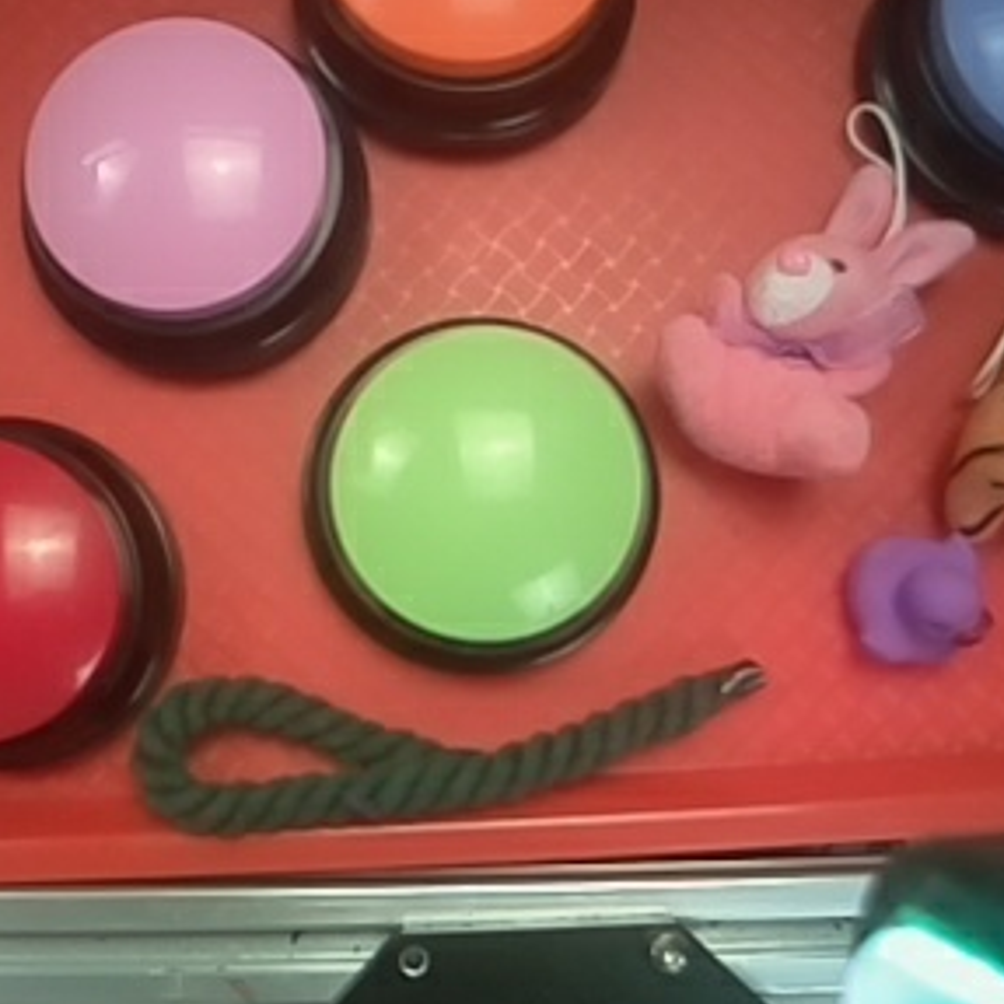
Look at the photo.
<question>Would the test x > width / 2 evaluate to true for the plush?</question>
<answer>yes</answer>
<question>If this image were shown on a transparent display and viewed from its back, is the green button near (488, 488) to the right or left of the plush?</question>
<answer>right</answer>
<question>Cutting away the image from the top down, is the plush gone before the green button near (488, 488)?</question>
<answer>yes</answer>
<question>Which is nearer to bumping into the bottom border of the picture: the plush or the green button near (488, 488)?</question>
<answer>the green button</answer>
